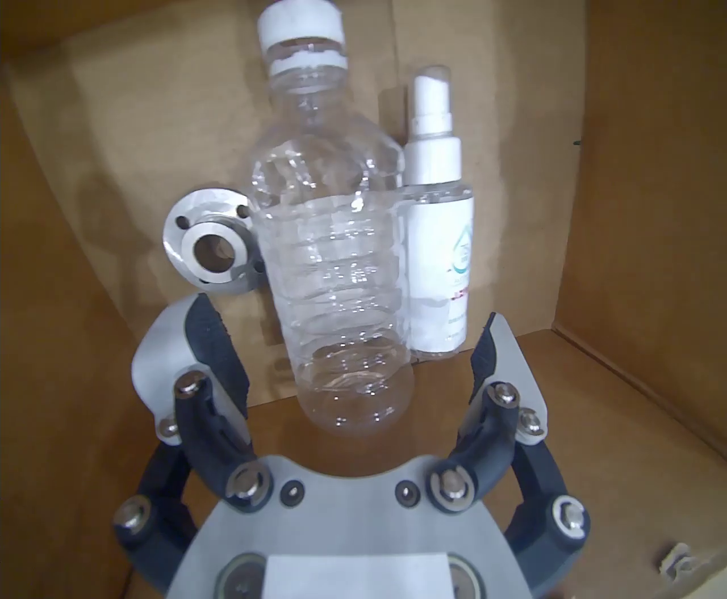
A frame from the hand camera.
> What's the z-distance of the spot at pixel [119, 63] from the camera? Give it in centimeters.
10.8 cm.
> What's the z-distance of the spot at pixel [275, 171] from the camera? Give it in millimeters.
101 mm or so.
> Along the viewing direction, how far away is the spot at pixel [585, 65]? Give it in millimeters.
Estimated at 136 mm.
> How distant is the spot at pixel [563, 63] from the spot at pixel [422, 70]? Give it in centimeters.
Looks like 8.7 cm.
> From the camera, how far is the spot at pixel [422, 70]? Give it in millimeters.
Approximately 123 mm.
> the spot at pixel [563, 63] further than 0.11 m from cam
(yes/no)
Yes
